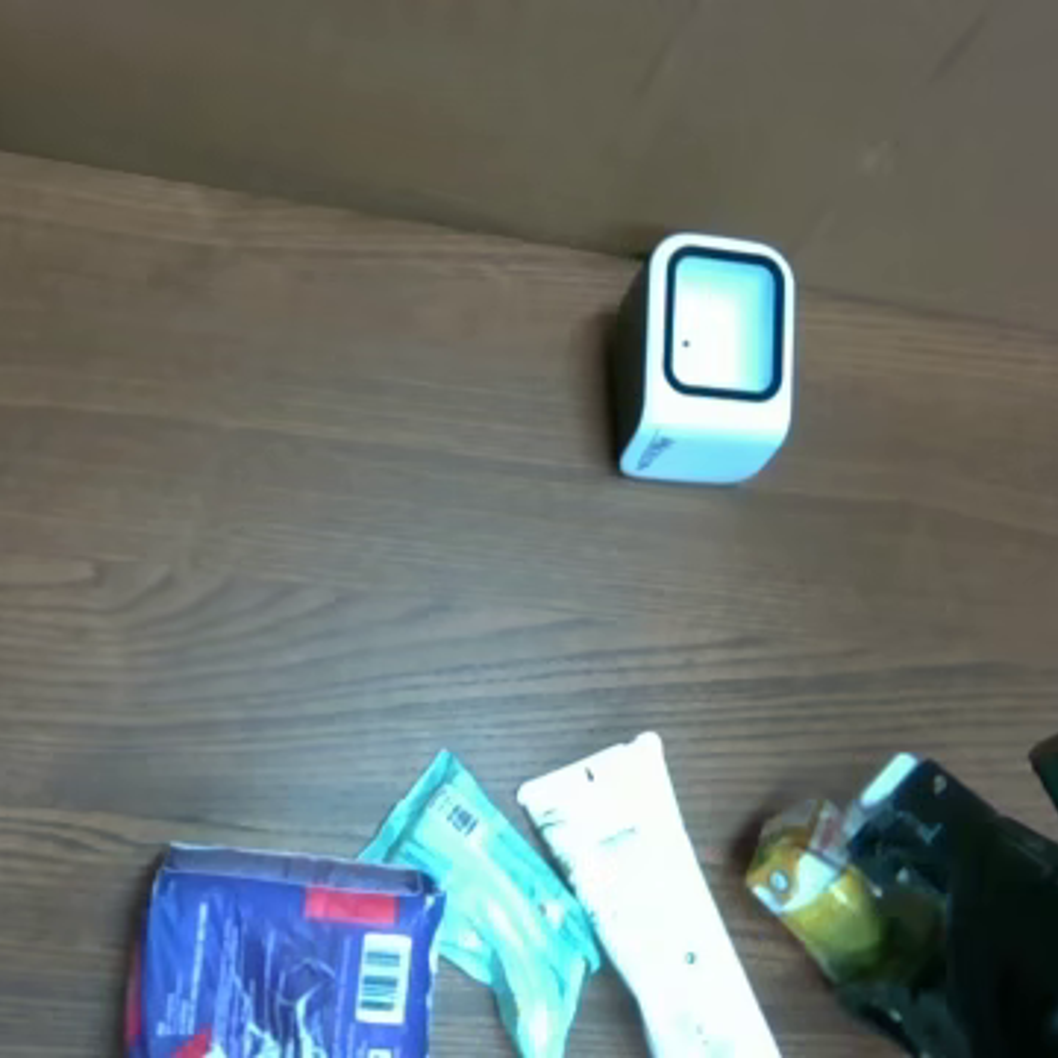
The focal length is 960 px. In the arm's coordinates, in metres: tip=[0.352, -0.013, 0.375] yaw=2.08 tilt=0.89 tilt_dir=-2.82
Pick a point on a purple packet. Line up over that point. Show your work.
Purple packet: pixel (283, 971)
Spot straight below the gripper: (251, 924)
Gap right in the image: about 0.014 m
Gap up in the image: about -0.017 m
Image right, in the arm's axes = (cos(yaw), sin(yaw)) = (cos(2.08), sin(2.08)) = (-0.487, 0.873)
Image up, in the arm's axes = (-sin(yaw), cos(yaw)) = (-0.873, -0.487)
Move = gap right * image right + gap up * image up = 0.014 * (-0.487, 0.873) + (-0.017) * (-0.873, -0.487) = (0.008, 0.021) m
Target = tip + move = (0.352, -0.013) + (0.008, 0.021) = (0.360, 0.008) m
Length of the move = sqrt(0.008^2 + 0.021^2) = 0.022 m
Lined up before the move (within 0.02 m)? 0.022 >= 0.02, so no
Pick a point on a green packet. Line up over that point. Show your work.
Green packet: pixel (518, 941)
Spot straight below the gripper: (251, 924)
Gap right in the image: about 0.122 m
Gap up in the image: about -0.005 m
Image right, in the arm's axes = (cos(yaw), sin(yaw)) = (cos(2.08), sin(2.08)) = (-0.487, 0.873)
Image up, in the arm's axes = (-sin(yaw), cos(yaw)) = (-0.873, -0.487)
Move = gap right * image right + gap up * image up = 0.122 * (-0.487, 0.873) + (-0.005) * (-0.873, -0.487) = (-0.055, 0.109) m
Target = tip + move = (0.352, -0.013) + (-0.055, 0.109) = (0.297, 0.096) m
Length of the move = sqrt((-0.055)^2 + 0.109^2) = 0.122 m
Lined up before the move (within 0.02 m)? 0.122 >= 0.02, so no
